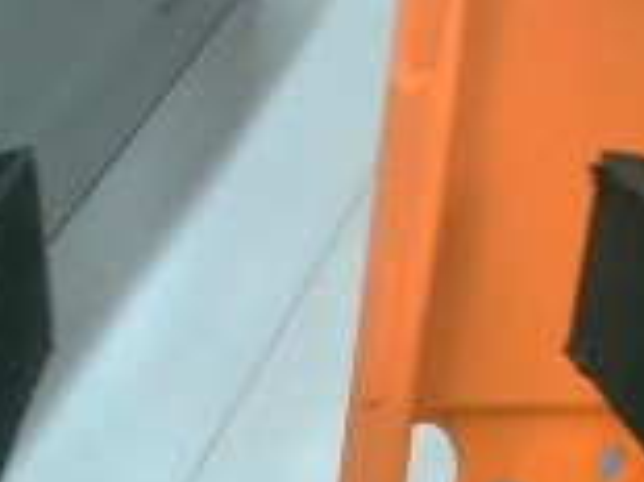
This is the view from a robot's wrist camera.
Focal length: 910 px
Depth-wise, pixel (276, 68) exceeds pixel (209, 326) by 45 mm.
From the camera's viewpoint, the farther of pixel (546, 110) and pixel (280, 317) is pixel (280, 317).
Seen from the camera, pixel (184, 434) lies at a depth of 216 mm.
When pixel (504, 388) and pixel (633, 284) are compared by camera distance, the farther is pixel (504, 388).
